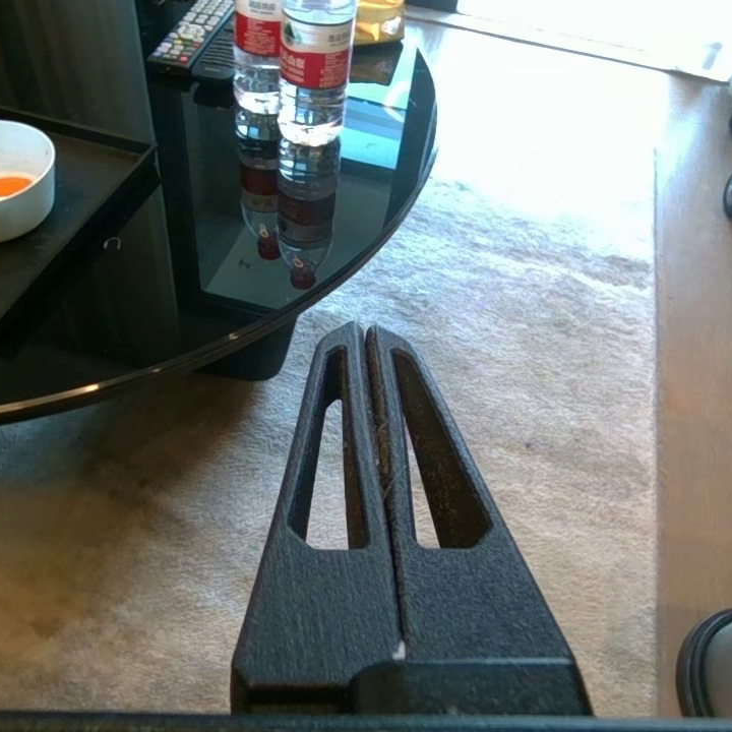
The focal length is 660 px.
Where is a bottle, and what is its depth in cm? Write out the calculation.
Position in the image: (308, 67)
Opposite edges: (281, 69), (348, 73)
Size in the image = sqrt((348 - 281)^2 + (73 - 69)^2) = 67 px
Real size: about 6.0 cm
Depth = focal length * real size / size in the image = 660 * 6.0 / 67 = 59.1 cm
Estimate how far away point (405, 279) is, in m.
1.16
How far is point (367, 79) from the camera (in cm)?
72.6
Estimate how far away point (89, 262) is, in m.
0.51
